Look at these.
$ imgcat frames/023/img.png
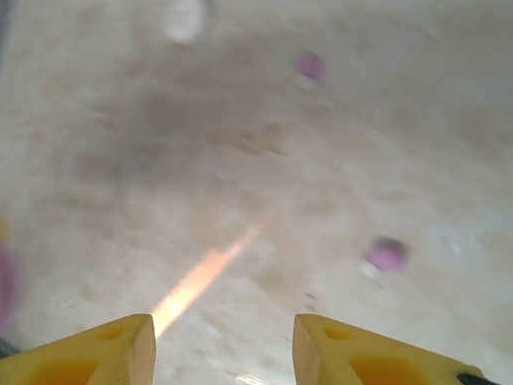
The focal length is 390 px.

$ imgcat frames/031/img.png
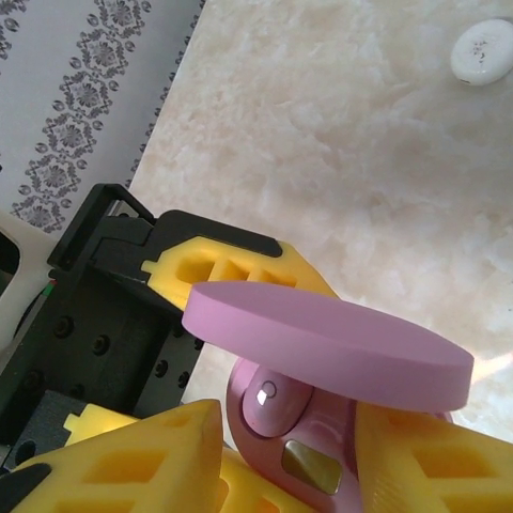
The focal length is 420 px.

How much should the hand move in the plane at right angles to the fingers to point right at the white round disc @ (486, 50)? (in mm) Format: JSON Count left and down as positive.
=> {"left_mm": -150, "down_mm": -79}
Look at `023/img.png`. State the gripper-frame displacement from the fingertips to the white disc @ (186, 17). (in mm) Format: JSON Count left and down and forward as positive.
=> {"left_mm": 34, "down_mm": -54, "forward_mm": 345}
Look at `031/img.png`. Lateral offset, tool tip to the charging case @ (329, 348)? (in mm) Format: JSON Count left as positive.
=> {"left_mm": -6}
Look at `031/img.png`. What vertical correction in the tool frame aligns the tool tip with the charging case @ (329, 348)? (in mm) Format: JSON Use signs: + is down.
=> {"down_mm": -32}
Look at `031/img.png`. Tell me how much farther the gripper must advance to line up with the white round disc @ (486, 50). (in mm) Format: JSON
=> {"result_mm": 280}
